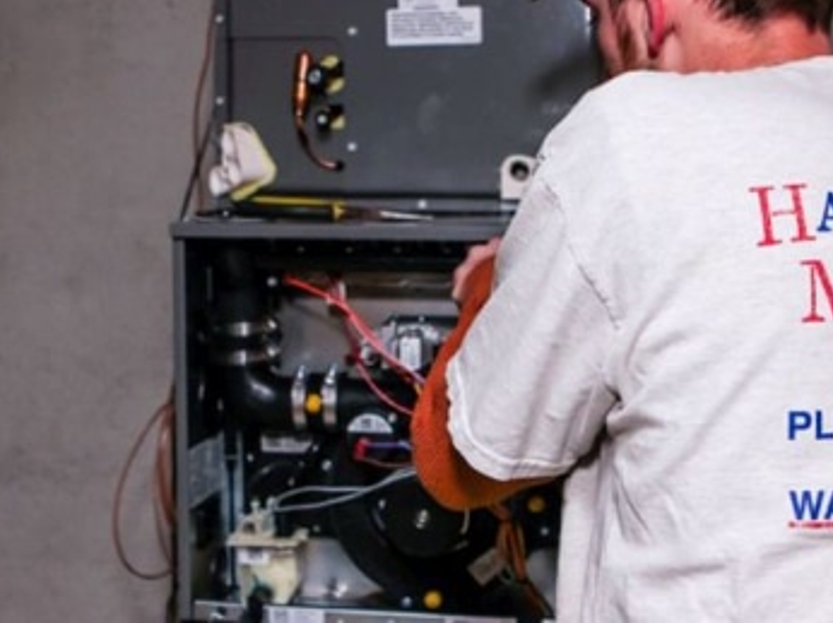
Prompt: For a 6 centimeters opening, is the screwdriver at (318, 210) narrow enough? (yes/no)
Response: yes

Prompt: The screwdriver at (318, 210) — how long is it?
Response: It's 23 centimeters long.

